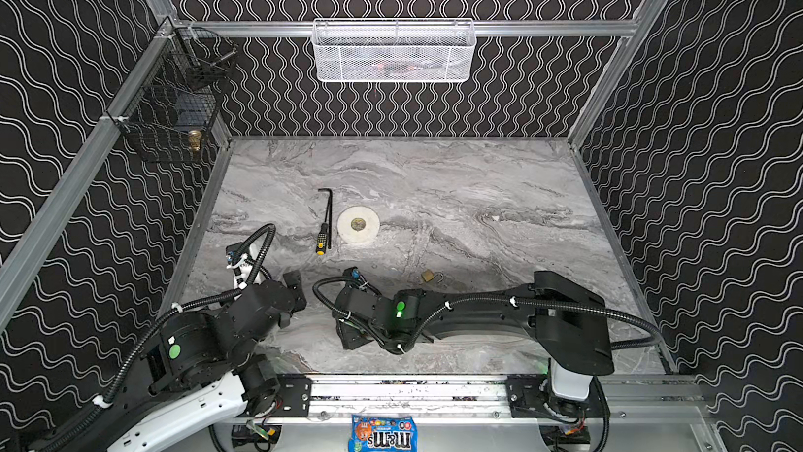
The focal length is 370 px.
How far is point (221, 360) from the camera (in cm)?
46.6
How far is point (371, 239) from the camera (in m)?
0.98
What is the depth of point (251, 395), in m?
0.63
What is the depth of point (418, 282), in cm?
91.1
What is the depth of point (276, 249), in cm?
97.4
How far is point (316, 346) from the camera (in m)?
0.82
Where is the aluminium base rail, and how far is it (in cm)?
(348, 396), 77.1 cm
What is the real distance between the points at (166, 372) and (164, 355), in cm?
2.1
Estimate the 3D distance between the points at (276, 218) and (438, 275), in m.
0.47
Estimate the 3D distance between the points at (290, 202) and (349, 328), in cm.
53.0
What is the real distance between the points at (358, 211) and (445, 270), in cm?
29.2
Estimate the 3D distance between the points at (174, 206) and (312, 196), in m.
0.36
